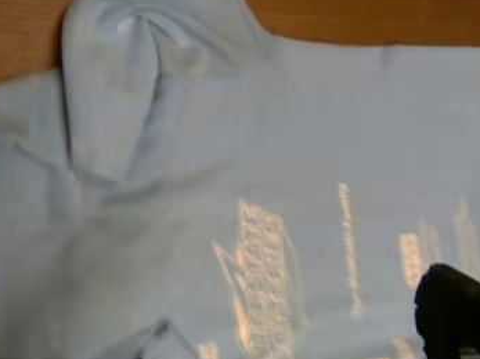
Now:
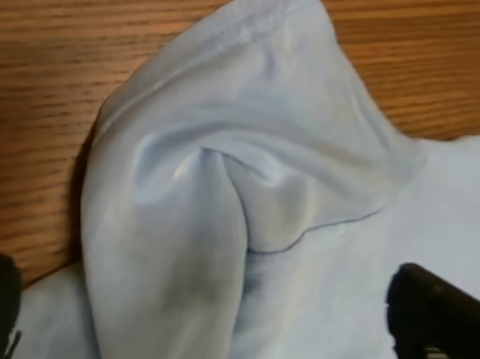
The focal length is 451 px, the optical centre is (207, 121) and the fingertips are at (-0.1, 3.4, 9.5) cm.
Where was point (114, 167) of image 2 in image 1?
[82, 14]
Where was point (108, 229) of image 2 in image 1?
[77, 48]
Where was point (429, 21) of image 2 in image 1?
out of view
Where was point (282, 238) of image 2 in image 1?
[181, 72]
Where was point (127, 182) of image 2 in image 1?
[89, 24]
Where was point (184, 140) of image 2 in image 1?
[125, 8]
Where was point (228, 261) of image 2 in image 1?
[145, 75]
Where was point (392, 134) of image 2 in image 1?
[259, 30]
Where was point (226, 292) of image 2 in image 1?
[141, 91]
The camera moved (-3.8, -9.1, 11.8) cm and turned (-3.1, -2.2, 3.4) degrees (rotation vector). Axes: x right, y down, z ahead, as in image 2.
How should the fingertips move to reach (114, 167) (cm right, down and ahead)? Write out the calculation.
Same point in image 1: (82, 14)
Lens distortion: small
Without the rotation = (82, 14) rotated by (3.1, 2.2, -3.4) degrees = (92, -4)
Shift in y = -4 - 167 = -171 px
Pixels from centre = -4 - 121 = -125 px
Depth = (focal length * move down - pixels from centre * move ahead) / shift = (451 * (-9.1) - (-125) * 11.8) / (-171) = (-4104.1 - (-1475)) / (-171) = -2629.1 / (-171) = 15.4 cm
Right of the camera = (x - centre x) * depth / focal length = (114 - 207) * 15.4 / 451 = -3.2 cm
Down from the camera = (y - centre y) * depth / focal length = (167 - 121) * 15.4 / 451 = 1.6 cm
From the fingertips = (right, down, depth) - fingertips = (-3.2, 1.6, 15.4) - (-0.1, 3.4, 9.5) = (-3.1, -1.8, 5.9) cm
Between the fingers? no
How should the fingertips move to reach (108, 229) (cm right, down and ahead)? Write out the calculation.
Same point in image 1: (77, 48)
Lens distortion: small
Without the rotation = (77, 48) rotated by (3.1, 2.2, -3.4) degrees = (90, 31)
Shift in y = 31 - 229 = -198 px
Pixels from centre = 31 - 121 = -90 px
Depth = (focal length * move down - pixels from centre * move ahead) / shift = (451 * (-9.1) - (-90) * 11.8) / (-198) = (-4104.1 - (-1062)) / (-198) = -3042.1 / (-198) = 15.4 cm
Right of the camera = (x - centre x) * depth / focal length = (108 - 207) * 15.4 / 451 = -3.4 cm
Down from the camera = (y - centre y) * depth / focal length = (229 - 121) * 15.4 / 451 = 3.7 cm
From the fingertips = (right, down, depth) - fingertips = (-3.4, 3.7, 15.4) - (-0.1, 3.4, 9.5) = (-3.3, 0.3, 5.9) cm
Between the fingers? no
